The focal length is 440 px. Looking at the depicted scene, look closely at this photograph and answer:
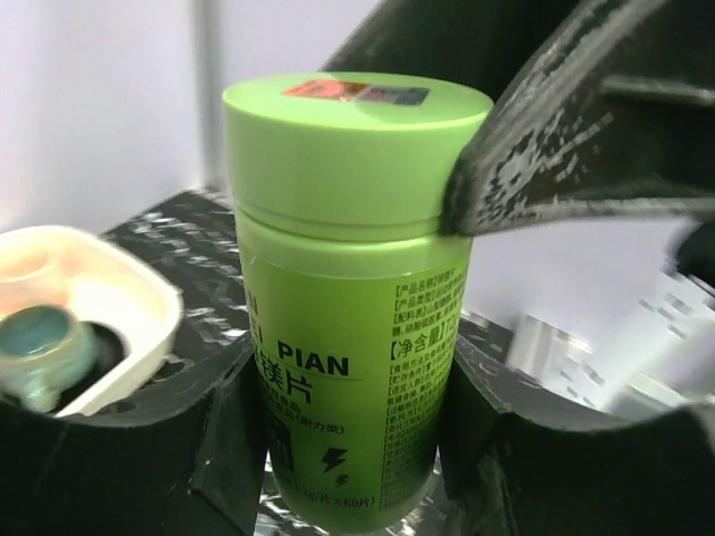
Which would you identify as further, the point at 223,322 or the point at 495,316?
the point at 495,316

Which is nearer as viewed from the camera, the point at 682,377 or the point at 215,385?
the point at 215,385

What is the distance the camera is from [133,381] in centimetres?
54.8

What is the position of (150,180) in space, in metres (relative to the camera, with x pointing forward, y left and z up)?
(0.851, 0.410, 0.180)

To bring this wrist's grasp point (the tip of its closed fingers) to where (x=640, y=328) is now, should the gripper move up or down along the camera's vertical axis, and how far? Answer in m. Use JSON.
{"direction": "down", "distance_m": 0.038}

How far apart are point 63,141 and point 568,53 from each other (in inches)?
30.86

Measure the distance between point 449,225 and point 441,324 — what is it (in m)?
0.02

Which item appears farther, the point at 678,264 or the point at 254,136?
the point at 678,264

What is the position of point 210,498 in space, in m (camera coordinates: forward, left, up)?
(0.079, 0.027, -0.042)

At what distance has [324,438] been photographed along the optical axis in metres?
0.10

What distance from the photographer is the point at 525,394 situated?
0.271ft

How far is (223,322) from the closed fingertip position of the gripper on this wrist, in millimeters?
587

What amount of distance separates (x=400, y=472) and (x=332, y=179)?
78mm

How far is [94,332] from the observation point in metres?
0.61

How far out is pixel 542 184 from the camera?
0.08 metres

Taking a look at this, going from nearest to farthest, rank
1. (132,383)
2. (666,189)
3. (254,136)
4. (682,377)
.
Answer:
(254,136)
(666,189)
(132,383)
(682,377)

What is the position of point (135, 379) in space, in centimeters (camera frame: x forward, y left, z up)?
(55.0, 28.4, -13.6)

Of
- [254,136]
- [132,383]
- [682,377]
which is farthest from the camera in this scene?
[682,377]

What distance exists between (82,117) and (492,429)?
795 mm

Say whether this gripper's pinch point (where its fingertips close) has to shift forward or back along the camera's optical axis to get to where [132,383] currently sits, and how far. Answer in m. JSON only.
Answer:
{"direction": "forward", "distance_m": 0.397}

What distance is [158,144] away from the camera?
0.83 meters

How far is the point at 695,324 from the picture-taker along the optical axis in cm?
40.3

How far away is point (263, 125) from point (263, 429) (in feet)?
0.28

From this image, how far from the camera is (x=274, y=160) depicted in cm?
7.0

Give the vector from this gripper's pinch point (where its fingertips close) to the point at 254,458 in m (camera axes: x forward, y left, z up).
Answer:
(-0.038, 0.025, -0.029)

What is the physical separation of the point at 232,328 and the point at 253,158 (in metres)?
0.65

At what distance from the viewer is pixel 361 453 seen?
10.1cm
